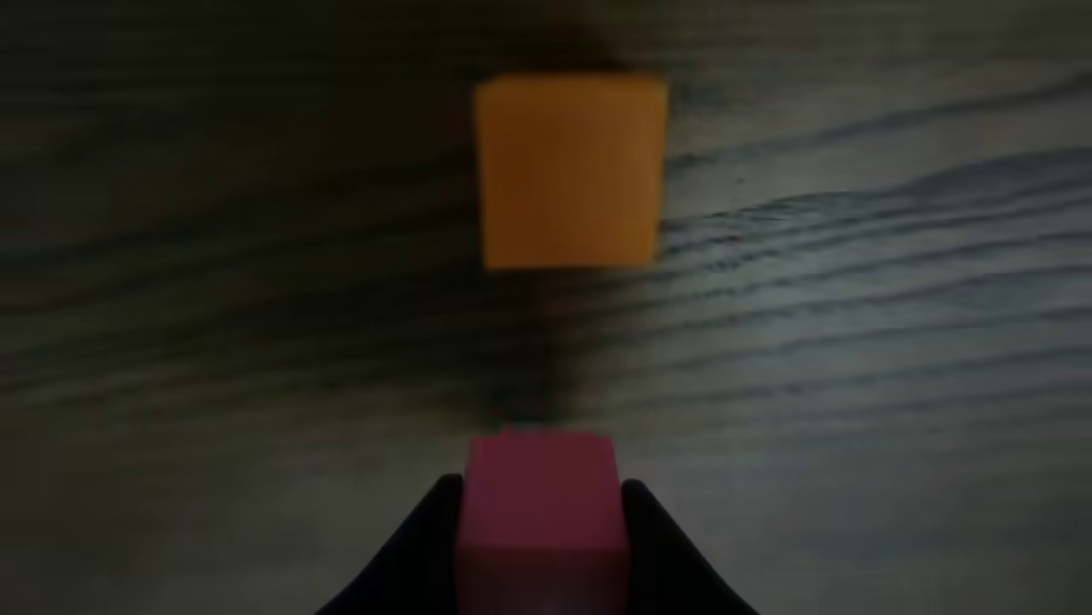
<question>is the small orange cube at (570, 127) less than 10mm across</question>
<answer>no</answer>
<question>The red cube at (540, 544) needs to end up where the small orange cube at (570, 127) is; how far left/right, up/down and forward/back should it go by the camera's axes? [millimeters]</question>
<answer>right by 4mm, then up by 57mm, then back by 5mm</answer>
